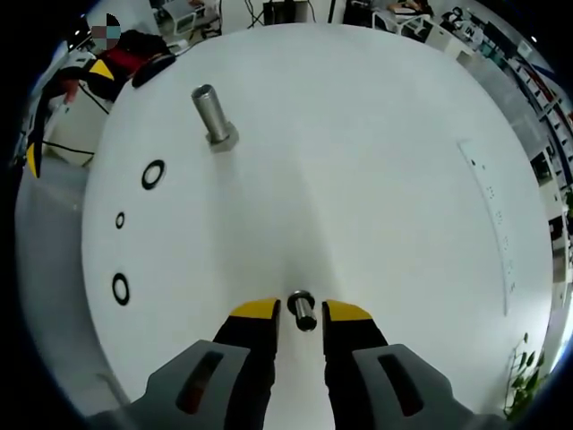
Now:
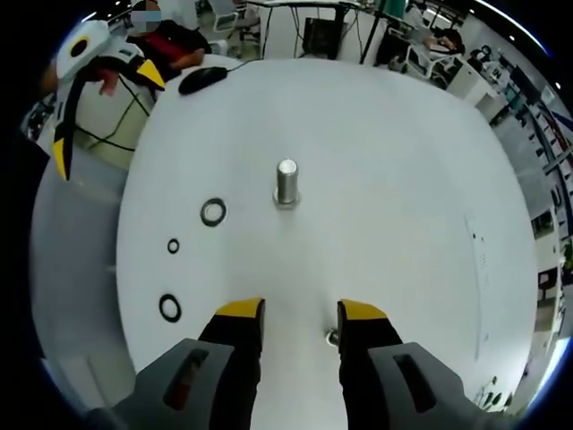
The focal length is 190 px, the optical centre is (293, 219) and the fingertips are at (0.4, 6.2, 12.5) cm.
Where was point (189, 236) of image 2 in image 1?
[133, 205]
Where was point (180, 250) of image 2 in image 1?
[125, 223]
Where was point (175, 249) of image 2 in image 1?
[121, 223]
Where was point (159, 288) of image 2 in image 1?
[112, 270]
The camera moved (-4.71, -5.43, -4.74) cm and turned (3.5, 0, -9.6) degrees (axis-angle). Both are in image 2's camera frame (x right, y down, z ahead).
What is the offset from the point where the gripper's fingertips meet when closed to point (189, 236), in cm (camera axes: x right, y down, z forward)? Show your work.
Match in image 1: (133, 205)
Lens distortion: too large to triangulate
Depth ≈ 20.0 cm
Right of the camera ≈ -12.3 cm
Down from the camera ≈ 2.0 cm
Offset = (right, down, depth) - fingertips = (-12.3, 2.0, 20.0) - (0.4, 6.2, 12.5) = (-12.7, -4.2, 7.5) cm
Between the fingers? no
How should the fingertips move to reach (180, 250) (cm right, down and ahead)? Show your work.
Match in image 1: (125, 223)
Lens distortion: too large to triangulate
Depth ≈ 19.4 cm
Right of the camera ≈ -13.3 cm
Down from the camera ≈ 3.7 cm
Offset = (right, down, depth) - fingertips = (-13.3, 3.7, 19.4) - (0.4, 6.2, 12.5) = (-13.7, -2.5, 6.9) cm
Between the fingers? no
